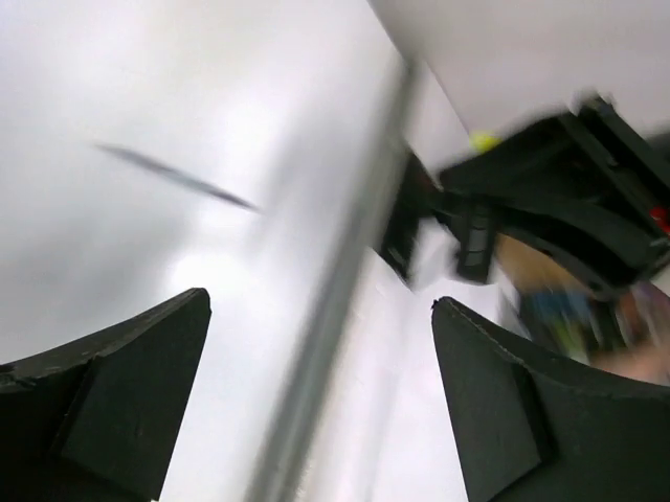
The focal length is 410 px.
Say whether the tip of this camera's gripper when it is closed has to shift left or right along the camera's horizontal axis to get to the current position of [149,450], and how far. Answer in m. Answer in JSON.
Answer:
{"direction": "left", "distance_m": 0.042}

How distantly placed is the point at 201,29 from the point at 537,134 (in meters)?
0.325

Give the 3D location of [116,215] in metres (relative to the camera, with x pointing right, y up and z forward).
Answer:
(-0.173, 0.031, 0.323)

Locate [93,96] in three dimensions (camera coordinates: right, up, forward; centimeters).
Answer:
(-18.7, 12.3, 31.6)

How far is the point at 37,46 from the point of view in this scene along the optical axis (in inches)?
11.39

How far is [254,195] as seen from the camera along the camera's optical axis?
43.0 centimetres

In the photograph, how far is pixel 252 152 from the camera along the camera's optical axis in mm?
431

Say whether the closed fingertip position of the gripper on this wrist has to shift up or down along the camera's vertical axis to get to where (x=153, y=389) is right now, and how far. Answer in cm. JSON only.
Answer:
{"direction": "down", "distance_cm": 1.9}

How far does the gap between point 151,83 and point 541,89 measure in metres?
0.660

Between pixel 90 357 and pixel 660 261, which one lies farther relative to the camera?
pixel 660 261

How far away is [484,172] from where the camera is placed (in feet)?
0.815

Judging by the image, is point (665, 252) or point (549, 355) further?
point (665, 252)

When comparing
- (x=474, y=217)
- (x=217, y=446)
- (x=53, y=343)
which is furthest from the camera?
(x=217, y=446)

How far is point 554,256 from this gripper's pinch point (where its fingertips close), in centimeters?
17.1

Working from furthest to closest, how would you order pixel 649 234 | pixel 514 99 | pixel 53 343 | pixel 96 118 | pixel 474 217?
pixel 514 99
pixel 96 118
pixel 53 343
pixel 474 217
pixel 649 234

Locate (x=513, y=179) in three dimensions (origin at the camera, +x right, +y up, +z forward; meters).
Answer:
(0.104, 0.044, 0.239)

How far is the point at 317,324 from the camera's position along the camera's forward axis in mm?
500

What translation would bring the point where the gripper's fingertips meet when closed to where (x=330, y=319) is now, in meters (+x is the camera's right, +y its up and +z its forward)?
(0.000, -0.065, 0.371)

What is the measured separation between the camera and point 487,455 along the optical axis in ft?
0.309

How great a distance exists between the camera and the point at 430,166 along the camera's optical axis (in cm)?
71.7

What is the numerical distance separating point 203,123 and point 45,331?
0.722 feet

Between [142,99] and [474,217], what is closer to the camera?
[474,217]

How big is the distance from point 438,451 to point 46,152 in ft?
2.248

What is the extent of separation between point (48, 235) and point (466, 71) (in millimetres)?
704

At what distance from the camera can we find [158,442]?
0.361 ft

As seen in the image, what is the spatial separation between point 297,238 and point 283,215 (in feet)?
0.108

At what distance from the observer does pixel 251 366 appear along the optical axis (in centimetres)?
41.3
